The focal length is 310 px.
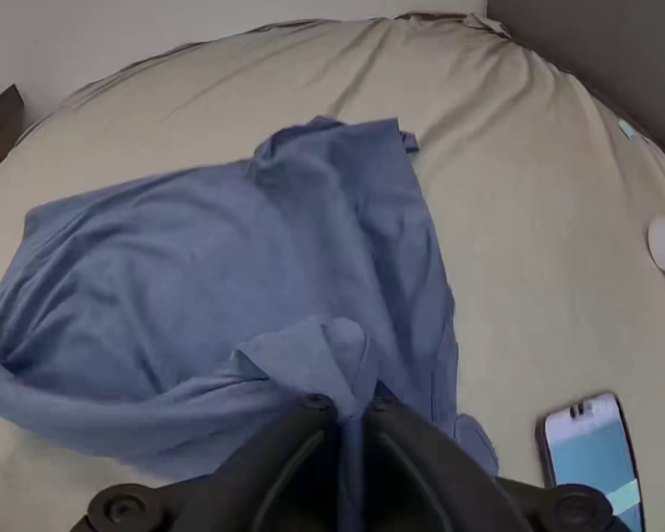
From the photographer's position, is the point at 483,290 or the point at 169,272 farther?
the point at 169,272

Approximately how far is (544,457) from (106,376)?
35.6cm

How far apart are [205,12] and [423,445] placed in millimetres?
1403

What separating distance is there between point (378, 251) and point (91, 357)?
285 millimetres

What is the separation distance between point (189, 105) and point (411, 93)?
444 mm

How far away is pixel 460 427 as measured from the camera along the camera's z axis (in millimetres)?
182

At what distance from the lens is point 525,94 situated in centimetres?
45.8

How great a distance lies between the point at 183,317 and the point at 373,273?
165 millimetres

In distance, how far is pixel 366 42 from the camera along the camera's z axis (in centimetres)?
69.2

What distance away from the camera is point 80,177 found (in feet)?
1.513

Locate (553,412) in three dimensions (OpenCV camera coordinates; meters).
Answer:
(0.164, 0.113, 0.181)

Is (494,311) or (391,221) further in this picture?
(391,221)

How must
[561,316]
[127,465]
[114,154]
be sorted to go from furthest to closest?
[114,154], [561,316], [127,465]

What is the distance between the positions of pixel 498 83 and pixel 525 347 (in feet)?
1.729

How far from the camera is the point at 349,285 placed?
237mm

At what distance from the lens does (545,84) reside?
1.612 ft

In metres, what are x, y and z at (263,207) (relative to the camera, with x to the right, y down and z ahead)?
(-0.071, -0.061, 0.317)

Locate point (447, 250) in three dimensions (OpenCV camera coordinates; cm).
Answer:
(10.7, -1.5, 27.8)

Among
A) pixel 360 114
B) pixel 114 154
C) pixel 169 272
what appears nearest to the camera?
pixel 169 272

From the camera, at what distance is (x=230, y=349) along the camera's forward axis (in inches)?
9.08

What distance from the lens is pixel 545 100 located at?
445 millimetres

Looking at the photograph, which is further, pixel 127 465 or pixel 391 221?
pixel 391 221

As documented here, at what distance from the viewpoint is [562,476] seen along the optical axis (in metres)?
0.147
